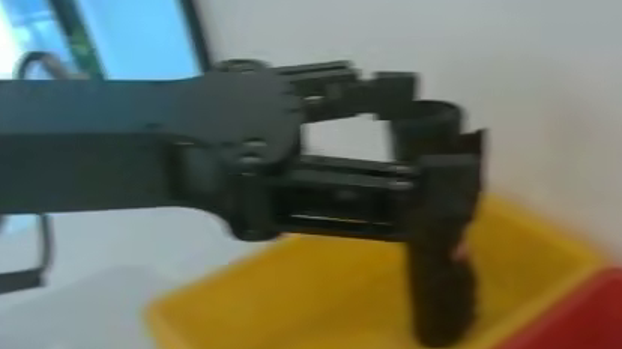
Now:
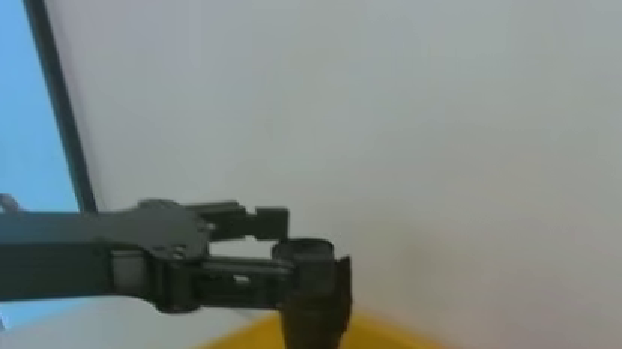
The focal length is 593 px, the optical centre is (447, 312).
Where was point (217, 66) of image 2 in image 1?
out of view
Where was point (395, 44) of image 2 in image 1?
out of view
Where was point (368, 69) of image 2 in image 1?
out of view
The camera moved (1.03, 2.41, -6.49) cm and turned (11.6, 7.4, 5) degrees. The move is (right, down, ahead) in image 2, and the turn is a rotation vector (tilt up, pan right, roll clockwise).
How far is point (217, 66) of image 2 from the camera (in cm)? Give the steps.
In image 1: out of view, so can't triangulate
Depth ~ 55.8 cm
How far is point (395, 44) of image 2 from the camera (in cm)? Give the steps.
In image 1: out of view, so can't triangulate
Depth ~ 43.2 cm
